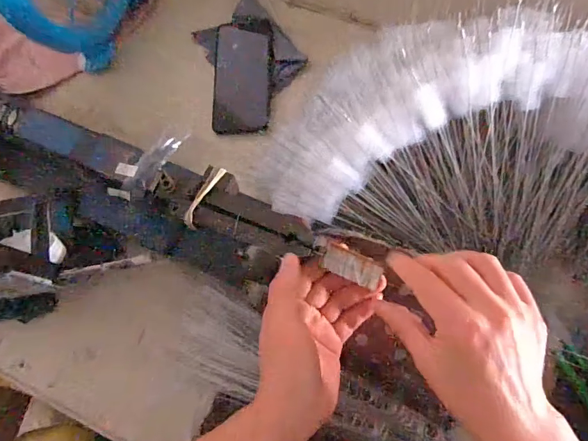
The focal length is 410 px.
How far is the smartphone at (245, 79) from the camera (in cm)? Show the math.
Edges: (242, 29), (237, 134)
True size across the line of sight: about 14.3 cm
Size in the image = sqrt((242 - 237)^2 + (134 - 29)^2) = 105 px
Depth = focal length * true size / size in the image = 410 * 14.3 / 105 = 55.8 cm
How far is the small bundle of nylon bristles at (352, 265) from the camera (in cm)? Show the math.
Edges: (322, 253), (381, 279)
True size across the line of sight: about 5.2 cm
Size in the image = sqrt((381 - 322)^2 + (279 - 253)^2) = 64 px
Depth = focal length * true size / size in the image = 410 * 5.2 / 64 = 33.3 cm
